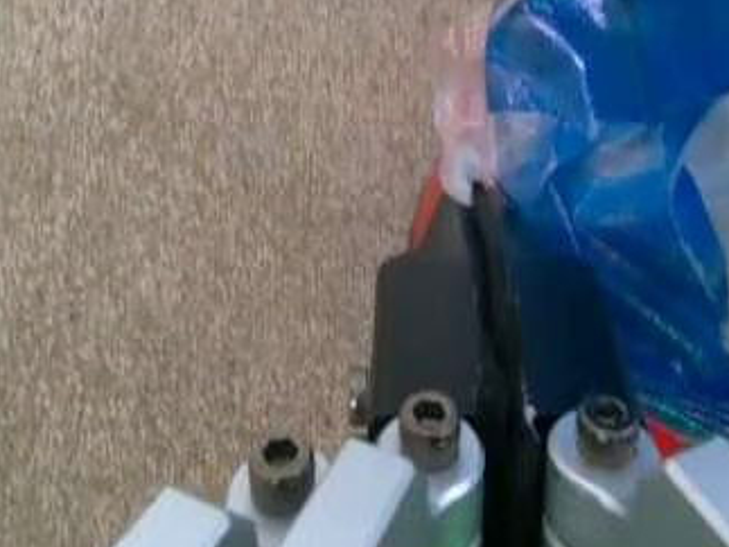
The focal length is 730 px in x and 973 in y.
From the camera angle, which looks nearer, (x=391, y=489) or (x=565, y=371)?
(x=391, y=489)

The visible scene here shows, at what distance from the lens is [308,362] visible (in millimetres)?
329

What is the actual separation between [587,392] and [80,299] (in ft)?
0.850

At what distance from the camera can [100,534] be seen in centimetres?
29.3

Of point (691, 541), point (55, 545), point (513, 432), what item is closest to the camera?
point (691, 541)

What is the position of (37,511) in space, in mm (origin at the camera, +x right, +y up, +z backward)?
(-124, -68, -289)

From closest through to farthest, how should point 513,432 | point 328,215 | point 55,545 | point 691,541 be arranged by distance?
point 691,541, point 513,432, point 55,545, point 328,215

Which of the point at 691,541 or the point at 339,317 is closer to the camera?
the point at 691,541

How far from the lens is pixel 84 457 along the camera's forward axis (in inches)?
11.72

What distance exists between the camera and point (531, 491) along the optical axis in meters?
0.095

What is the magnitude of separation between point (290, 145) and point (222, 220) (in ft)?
0.140

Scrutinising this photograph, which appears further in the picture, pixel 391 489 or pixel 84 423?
pixel 84 423

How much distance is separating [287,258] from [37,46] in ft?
0.426

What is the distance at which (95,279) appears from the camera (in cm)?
31.4

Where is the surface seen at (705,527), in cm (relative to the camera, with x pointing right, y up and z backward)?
(3.4, -1.9, -7.1)

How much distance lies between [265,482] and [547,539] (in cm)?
3.6

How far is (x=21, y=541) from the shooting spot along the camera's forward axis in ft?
0.936

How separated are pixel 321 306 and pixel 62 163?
0.395ft

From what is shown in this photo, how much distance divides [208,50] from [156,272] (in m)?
0.084

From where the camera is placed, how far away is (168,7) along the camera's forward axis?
34.9 cm

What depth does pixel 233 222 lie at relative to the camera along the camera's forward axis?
33.5 cm

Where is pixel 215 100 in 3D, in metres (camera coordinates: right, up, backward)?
(-0.069, 0.060, -0.345)

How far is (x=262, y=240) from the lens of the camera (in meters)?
0.336
